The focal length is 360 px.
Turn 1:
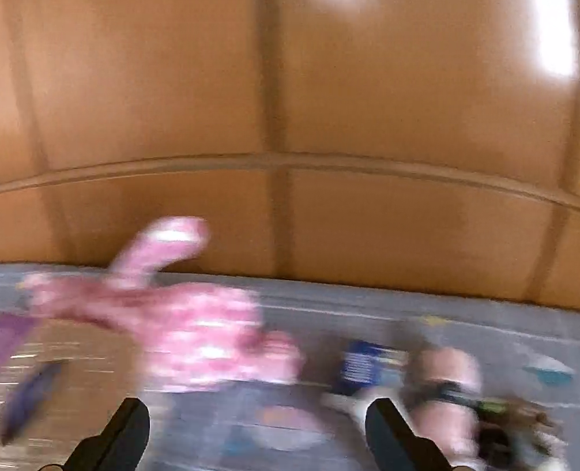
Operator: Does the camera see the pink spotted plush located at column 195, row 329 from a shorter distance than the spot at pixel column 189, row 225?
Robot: yes
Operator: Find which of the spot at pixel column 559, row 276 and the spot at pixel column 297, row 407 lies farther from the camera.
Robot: It would be the spot at pixel column 559, row 276.
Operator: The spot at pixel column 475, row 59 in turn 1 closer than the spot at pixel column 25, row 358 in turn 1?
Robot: no
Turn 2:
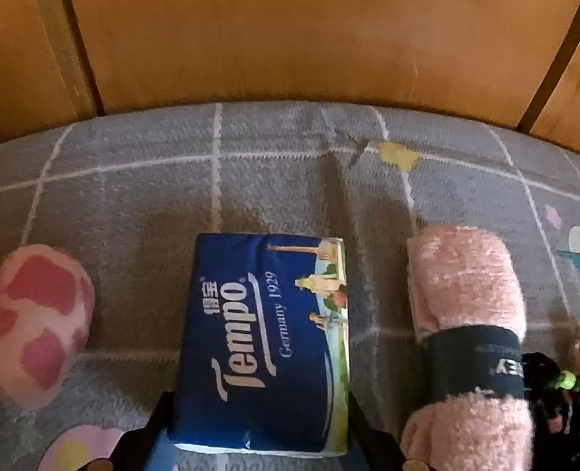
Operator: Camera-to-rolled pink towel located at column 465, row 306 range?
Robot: About 0.118 metres from the camera.
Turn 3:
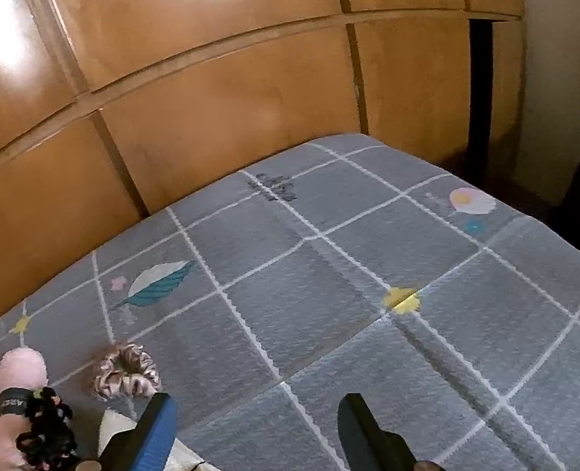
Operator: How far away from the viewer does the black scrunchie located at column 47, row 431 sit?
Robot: 0.164 metres, roughly.
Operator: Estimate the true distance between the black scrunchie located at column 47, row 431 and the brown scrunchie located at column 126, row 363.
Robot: About 0.082 metres, straight-line.
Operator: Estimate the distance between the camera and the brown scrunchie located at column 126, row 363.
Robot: 0.233 metres from the camera.
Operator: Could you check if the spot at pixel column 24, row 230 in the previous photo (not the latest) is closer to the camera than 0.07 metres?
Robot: no
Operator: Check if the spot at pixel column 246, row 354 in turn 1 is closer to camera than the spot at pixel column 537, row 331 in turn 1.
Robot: yes
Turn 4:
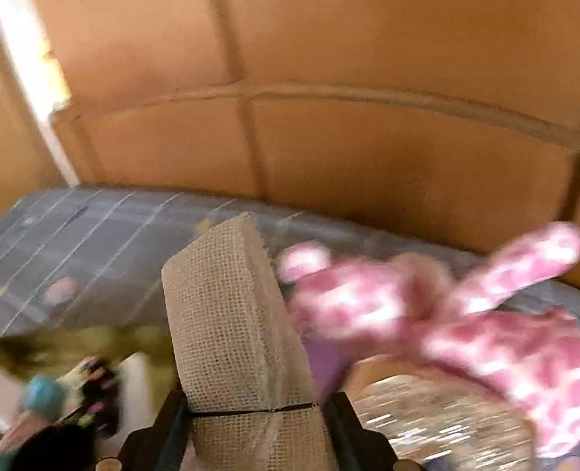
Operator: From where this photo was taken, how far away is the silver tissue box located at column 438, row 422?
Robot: Looks like 0.137 metres.
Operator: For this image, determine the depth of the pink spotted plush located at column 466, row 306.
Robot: Looks like 0.187 metres.
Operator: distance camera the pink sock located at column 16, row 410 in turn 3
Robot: Maybe 0.184 metres.
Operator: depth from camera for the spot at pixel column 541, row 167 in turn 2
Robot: Roughly 0.235 metres.
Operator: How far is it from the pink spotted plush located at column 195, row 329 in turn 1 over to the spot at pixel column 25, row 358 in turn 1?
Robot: Close to 0.138 metres.
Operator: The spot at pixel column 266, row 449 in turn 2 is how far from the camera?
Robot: Around 0.085 metres.
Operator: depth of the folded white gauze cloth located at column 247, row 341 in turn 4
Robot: The depth is 0.103 metres.
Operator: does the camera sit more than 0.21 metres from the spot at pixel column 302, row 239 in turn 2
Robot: no
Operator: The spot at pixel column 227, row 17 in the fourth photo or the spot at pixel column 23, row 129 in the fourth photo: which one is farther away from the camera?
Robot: The spot at pixel column 23, row 129 in the fourth photo is the farther one.
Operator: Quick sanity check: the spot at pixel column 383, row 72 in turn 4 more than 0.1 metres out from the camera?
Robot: yes
